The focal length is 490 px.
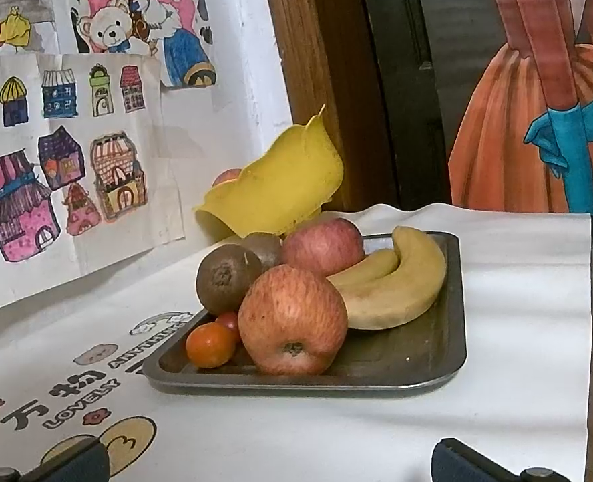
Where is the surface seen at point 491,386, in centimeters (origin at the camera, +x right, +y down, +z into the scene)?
(10.6, 7.5, 24.8)

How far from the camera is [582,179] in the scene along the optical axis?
0.886 m

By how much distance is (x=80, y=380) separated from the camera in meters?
0.340

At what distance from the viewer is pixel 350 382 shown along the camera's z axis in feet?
0.845

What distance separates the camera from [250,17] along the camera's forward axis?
79.4 cm

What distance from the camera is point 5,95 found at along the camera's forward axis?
0.445 m

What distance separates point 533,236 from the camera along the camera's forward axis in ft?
1.693

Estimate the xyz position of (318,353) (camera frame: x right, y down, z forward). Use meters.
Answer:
(0.013, 0.062, 0.275)

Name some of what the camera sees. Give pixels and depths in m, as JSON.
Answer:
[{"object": "tray", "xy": [399, 377], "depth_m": 0.255}]

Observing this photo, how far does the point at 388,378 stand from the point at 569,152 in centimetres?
83.4

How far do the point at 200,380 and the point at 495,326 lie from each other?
19.6cm

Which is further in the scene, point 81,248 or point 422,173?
point 422,173

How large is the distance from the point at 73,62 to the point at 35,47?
55 millimetres

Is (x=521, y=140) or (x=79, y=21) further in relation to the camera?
(x=521, y=140)

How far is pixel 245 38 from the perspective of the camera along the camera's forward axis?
80.5cm

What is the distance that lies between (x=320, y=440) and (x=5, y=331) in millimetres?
372

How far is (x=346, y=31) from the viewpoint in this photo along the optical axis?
0.837m

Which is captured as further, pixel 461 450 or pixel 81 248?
pixel 81 248
